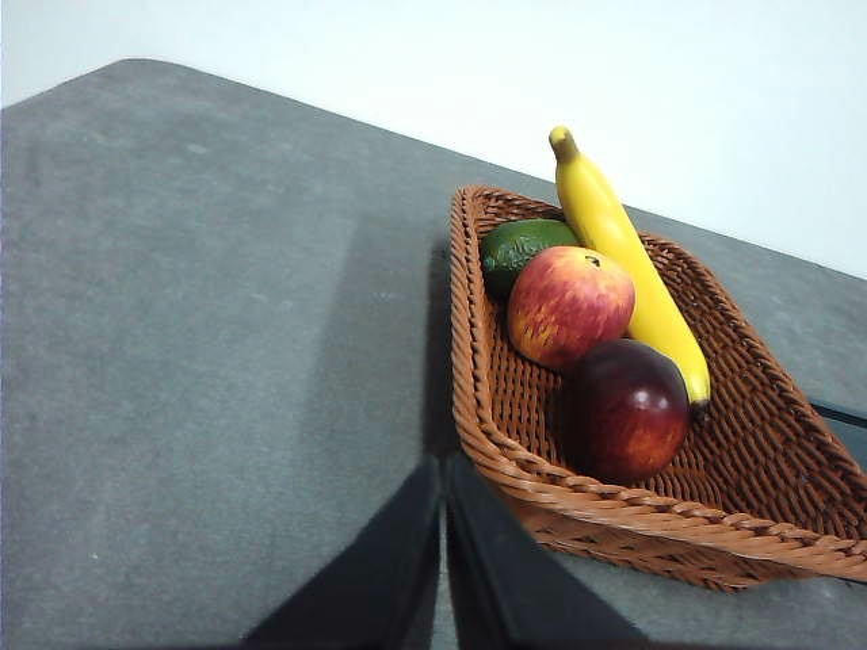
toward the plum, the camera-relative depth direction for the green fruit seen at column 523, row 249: closer
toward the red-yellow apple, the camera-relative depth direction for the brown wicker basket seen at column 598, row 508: farther
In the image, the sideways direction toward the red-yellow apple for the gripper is right.
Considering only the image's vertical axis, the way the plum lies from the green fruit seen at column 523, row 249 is down.
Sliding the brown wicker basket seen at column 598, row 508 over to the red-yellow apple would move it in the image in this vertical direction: up.
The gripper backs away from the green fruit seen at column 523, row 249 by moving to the left.
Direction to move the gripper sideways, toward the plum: right.
